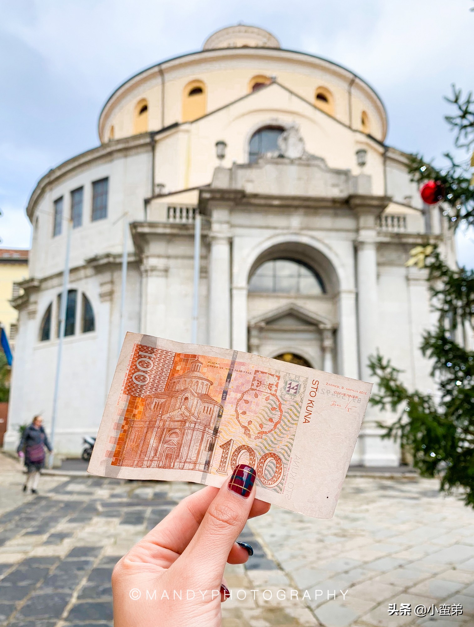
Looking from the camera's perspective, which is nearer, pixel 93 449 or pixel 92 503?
pixel 93 449

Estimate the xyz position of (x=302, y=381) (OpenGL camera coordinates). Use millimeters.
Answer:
(263, -272, -2062)

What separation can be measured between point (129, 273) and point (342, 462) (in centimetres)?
2125

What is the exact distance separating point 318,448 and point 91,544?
597 centimetres

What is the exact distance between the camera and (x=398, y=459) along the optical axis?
677 inches

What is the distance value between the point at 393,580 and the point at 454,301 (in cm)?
314

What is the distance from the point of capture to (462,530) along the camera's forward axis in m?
7.85

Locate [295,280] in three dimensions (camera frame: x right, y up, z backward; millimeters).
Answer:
(2278, 1266, -19922)

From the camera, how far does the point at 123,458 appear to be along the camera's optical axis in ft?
6.68

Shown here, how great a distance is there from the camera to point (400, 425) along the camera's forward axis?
16.6ft

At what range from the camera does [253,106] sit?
76.1 feet

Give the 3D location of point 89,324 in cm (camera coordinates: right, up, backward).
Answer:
(-673, -48, -2355)

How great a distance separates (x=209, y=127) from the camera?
23250 mm

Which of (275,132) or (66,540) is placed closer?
(66,540)

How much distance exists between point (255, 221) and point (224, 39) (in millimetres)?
19021

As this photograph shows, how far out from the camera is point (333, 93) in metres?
27.3

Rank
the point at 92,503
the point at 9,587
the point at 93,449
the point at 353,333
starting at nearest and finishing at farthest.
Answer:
the point at 93,449
the point at 9,587
the point at 92,503
the point at 353,333

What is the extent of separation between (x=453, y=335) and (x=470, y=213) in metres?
18.4

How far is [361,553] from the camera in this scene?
6.55 metres

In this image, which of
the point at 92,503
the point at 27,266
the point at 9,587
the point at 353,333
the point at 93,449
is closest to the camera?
the point at 93,449

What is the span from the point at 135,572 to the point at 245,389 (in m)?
0.76

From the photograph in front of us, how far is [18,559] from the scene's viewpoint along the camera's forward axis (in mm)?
6176

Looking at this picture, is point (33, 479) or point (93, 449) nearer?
point (93, 449)
